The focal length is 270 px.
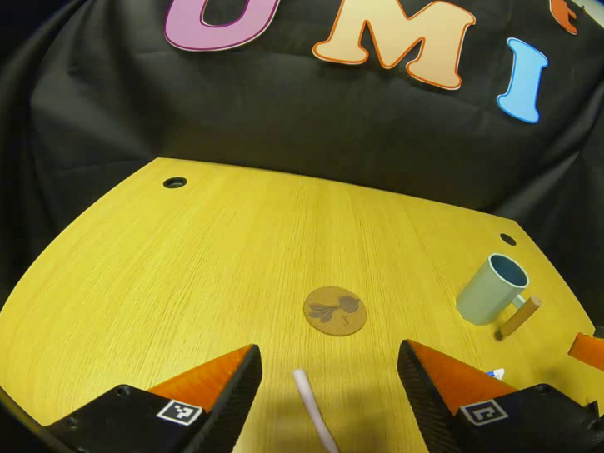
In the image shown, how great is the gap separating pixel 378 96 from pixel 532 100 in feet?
1.328

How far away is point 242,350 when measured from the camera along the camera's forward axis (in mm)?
130

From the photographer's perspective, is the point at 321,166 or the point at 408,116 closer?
the point at 408,116

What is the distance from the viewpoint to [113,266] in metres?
0.328

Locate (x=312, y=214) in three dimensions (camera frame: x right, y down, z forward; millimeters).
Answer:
(20, -27, 513)

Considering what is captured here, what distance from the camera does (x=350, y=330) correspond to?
0.300 m

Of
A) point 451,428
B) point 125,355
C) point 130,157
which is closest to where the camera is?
point 451,428

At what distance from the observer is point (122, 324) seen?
256mm

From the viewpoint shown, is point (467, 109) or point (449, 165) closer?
point (467, 109)

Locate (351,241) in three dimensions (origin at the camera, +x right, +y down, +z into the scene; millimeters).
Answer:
(85, 29, 456)

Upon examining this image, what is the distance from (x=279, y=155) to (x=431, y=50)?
1.477 feet

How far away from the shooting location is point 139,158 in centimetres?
62.8

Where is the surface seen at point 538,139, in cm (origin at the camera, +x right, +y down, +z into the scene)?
(60.1, -27.5, 45.3)

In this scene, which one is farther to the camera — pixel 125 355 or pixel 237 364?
pixel 125 355

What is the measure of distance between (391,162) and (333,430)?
23.68 inches

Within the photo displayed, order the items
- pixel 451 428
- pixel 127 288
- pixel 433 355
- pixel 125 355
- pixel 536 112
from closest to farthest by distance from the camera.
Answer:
1. pixel 451 428
2. pixel 433 355
3. pixel 125 355
4. pixel 127 288
5. pixel 536 112

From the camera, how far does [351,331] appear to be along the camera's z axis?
0.983 ft

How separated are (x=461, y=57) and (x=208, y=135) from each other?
24.34 inches

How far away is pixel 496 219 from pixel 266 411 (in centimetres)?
76.9

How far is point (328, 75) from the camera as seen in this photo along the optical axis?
47.3 centimetres

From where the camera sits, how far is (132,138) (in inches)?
22.91

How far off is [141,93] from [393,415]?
842mm

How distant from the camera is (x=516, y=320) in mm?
237
